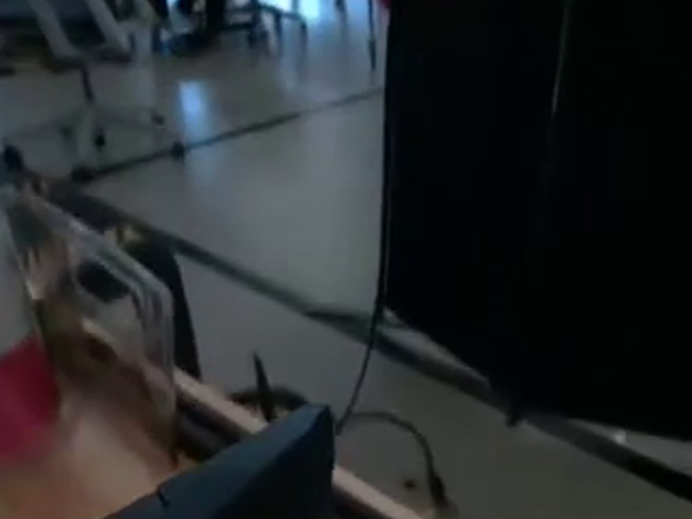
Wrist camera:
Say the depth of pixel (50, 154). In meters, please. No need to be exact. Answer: ~2.9 meters.
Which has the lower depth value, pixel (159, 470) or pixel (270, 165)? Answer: Pixel (159, 470).
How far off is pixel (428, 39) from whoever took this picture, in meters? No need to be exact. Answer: ~1.4 meters.
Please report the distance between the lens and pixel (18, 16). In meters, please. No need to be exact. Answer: ~3.0 meters.
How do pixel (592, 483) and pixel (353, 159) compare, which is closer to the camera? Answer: Pixel (592, 483).
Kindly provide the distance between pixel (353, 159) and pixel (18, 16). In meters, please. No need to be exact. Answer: ~1.4 meters.
